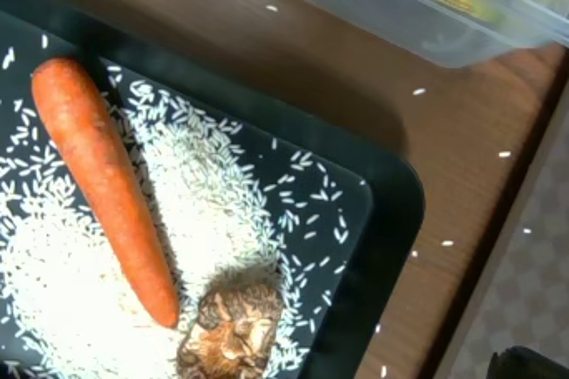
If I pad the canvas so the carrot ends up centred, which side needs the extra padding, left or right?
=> Left.
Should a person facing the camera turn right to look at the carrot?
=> Yes.
